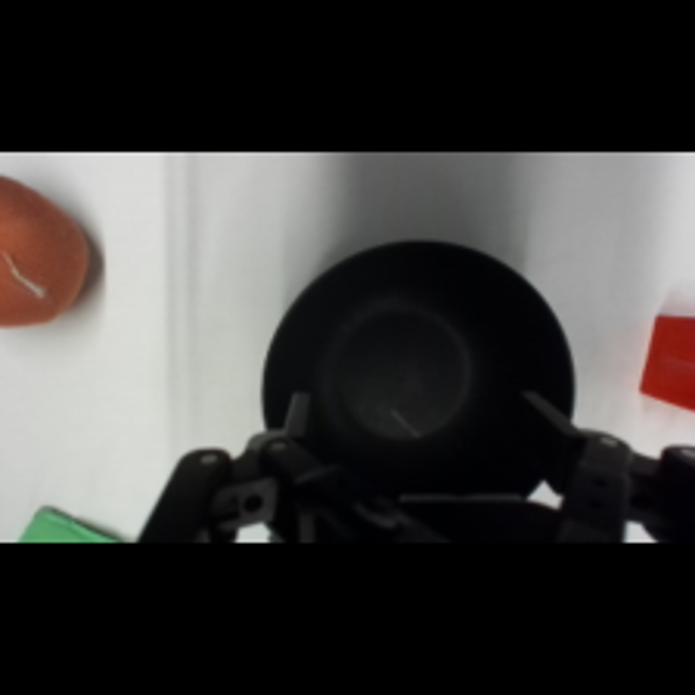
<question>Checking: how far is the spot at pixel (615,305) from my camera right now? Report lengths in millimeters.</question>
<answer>258 mm from the camera.</answer>
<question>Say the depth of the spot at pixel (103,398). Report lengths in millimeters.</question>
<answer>Around 277 mm.</answer>
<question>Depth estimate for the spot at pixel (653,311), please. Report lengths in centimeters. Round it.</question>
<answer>Roughly 26 cm.</answer>
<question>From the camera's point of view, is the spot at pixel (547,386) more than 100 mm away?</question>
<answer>Yes.</answer>
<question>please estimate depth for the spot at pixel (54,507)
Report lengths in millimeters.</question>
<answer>Close to 290 mm.</answer>
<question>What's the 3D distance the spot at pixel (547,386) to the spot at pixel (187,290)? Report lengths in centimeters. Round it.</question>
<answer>It's about 24 cm.</answer>
